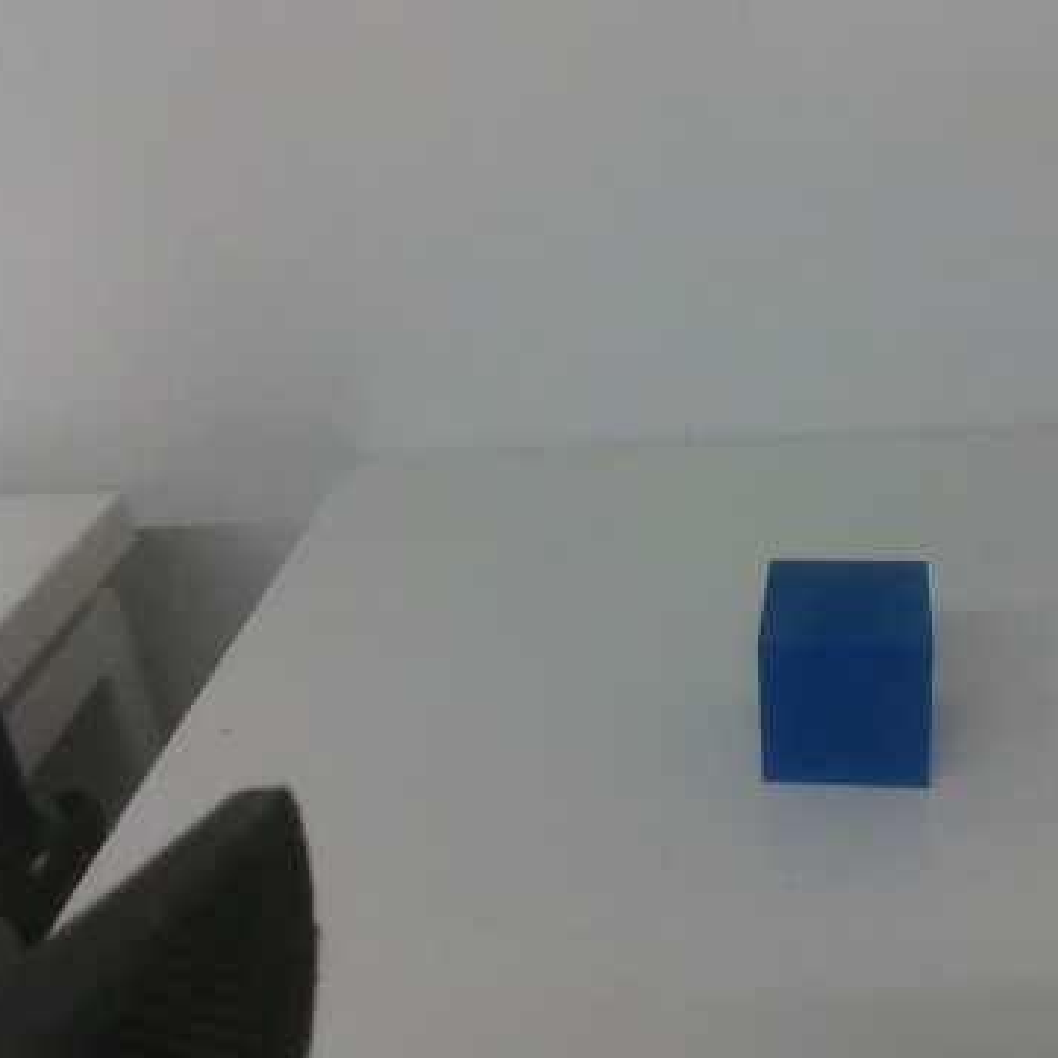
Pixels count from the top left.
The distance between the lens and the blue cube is 0.386 meters.
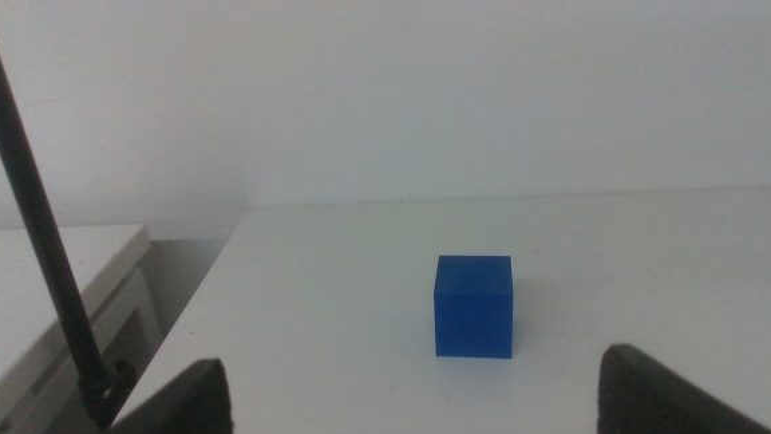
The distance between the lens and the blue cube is 0.385 meters.
